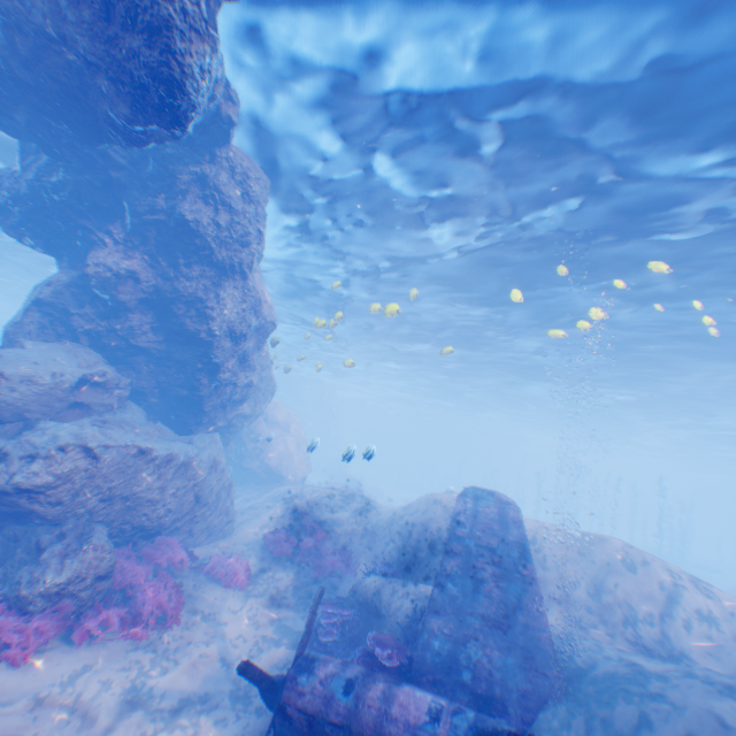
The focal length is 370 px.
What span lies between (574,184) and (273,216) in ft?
35.9

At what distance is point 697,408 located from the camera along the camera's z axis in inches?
1129

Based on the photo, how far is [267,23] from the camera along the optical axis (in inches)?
315

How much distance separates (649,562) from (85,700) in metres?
12.9

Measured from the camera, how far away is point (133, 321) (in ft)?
37.7

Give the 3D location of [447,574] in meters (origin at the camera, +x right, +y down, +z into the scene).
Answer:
(1.87, 4.83, 8.62)

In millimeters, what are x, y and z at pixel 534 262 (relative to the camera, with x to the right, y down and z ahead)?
(6548, -4146, 14500)

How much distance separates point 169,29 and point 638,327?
2048 cm

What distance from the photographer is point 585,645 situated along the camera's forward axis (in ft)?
24.7

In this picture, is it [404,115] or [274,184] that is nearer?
[404,115]

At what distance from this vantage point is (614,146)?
907 centimetres

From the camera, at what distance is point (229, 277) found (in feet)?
39.5

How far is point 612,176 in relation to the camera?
991 centimetres

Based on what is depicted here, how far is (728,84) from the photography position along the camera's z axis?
730 cm

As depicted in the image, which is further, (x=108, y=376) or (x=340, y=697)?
(x=108, y=376)

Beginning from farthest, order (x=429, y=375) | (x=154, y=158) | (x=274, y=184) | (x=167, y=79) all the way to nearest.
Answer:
(x=429, y=375) > (x=274, y=184) > (x=154, y=158) > (x=167, y=79)

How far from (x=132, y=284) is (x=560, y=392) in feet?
107

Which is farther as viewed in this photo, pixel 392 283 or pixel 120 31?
pixel 392 283

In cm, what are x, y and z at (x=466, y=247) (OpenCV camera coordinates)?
(387, -473, 1448)

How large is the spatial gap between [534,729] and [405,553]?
6.48 meters

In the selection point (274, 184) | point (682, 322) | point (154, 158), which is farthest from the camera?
point (682, 322)

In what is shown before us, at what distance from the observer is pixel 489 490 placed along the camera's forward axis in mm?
11047

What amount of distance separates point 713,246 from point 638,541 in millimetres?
56215
